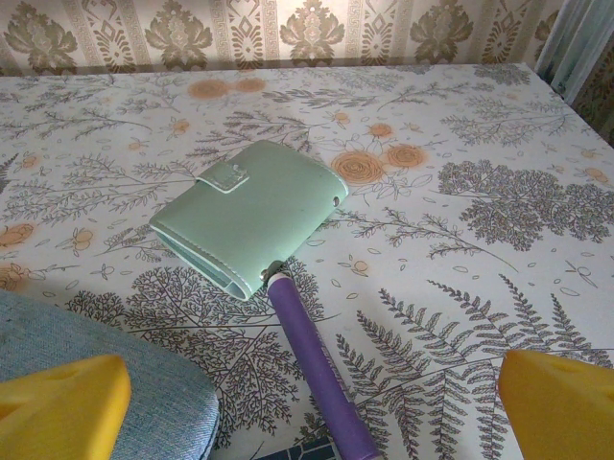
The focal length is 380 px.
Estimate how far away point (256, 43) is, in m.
0.402
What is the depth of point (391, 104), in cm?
34.6
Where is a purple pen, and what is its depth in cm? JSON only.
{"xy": [350, 433], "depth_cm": 15.0}
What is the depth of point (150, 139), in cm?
30.9
